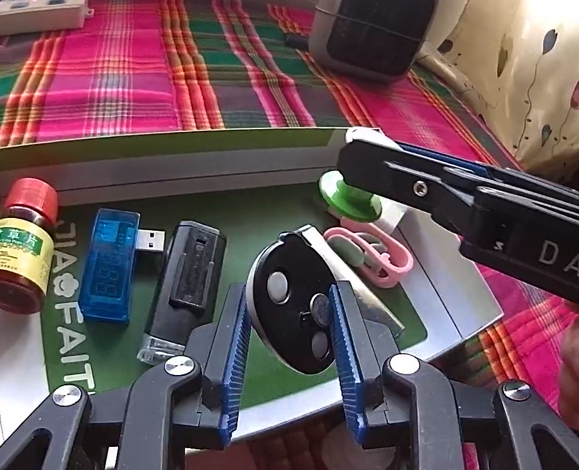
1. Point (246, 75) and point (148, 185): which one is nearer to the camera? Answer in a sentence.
Point (246, 75) and point (148, 185) differ in depth, and the closer of them is point (148, 185).
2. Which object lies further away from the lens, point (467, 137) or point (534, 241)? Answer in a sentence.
Out of point (467, 137) and point (534, 241), the one further from the camera is point (467, 137).
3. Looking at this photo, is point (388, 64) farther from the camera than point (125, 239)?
yes
